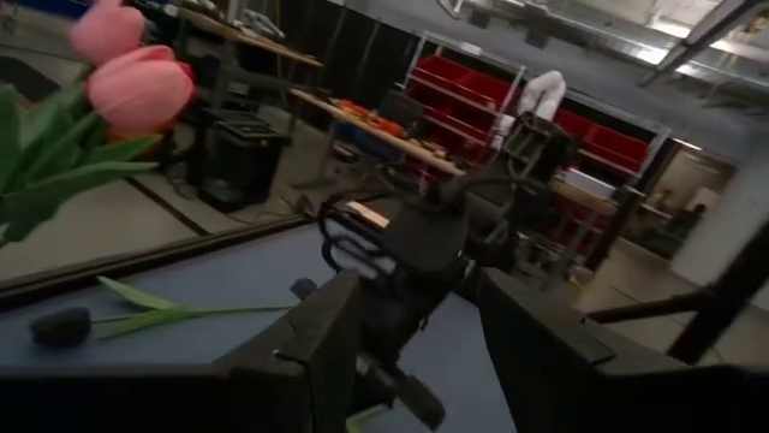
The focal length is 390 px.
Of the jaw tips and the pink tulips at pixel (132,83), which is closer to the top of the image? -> The pink tulips at pixel (132,83) is nearer the top of the image than the jaw tips.
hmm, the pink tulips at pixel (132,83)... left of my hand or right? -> Going by the photo, left.
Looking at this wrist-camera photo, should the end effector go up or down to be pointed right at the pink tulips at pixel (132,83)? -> Go up.
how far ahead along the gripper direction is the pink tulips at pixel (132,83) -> 4.2 inches from the fingertips.
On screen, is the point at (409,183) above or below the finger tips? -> In the image, the point at (409,183) is above the finger tips.
